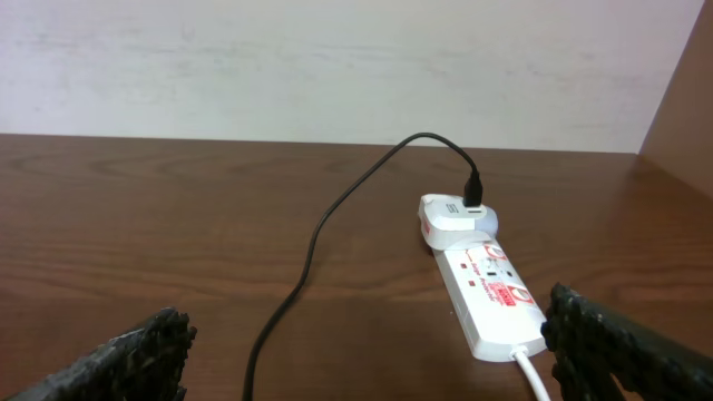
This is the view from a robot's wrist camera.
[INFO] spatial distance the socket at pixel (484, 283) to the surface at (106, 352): 29 cm
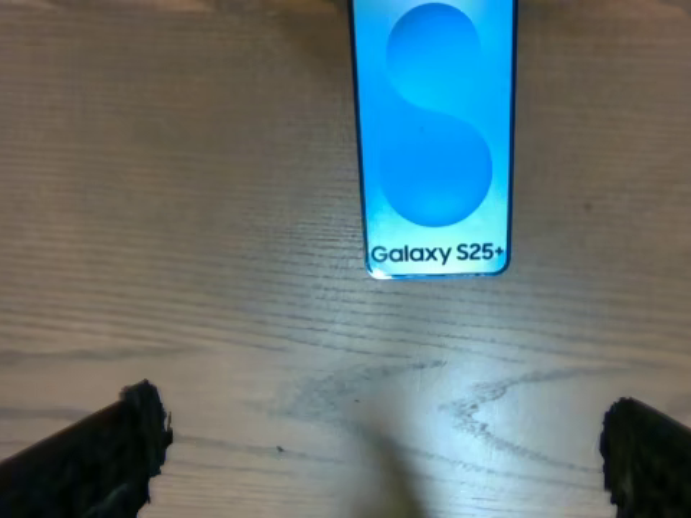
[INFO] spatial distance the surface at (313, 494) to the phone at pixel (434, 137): 24 cm
